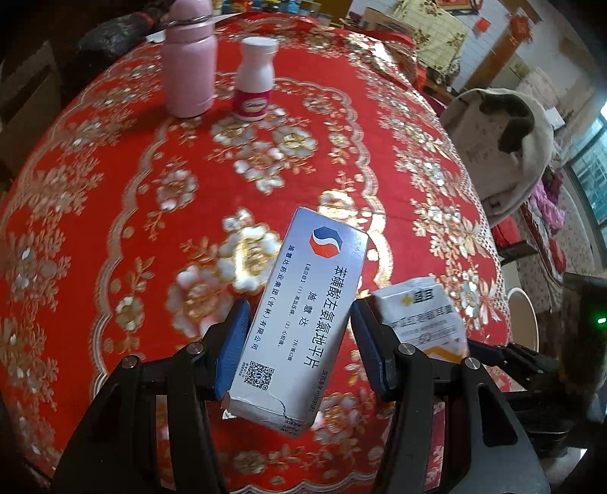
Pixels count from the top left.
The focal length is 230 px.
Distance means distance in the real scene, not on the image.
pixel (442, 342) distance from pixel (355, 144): 26.4 cm
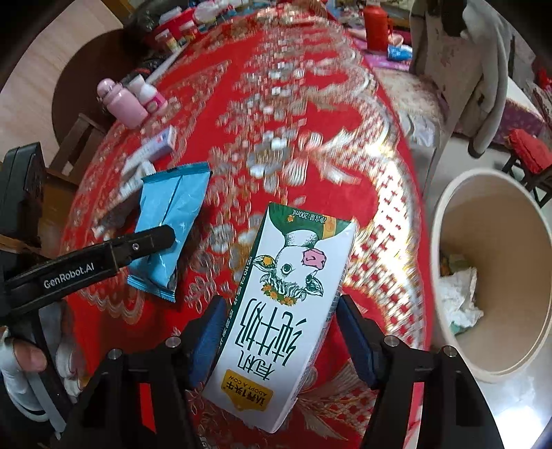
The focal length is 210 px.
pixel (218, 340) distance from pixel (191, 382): 3.5 cm
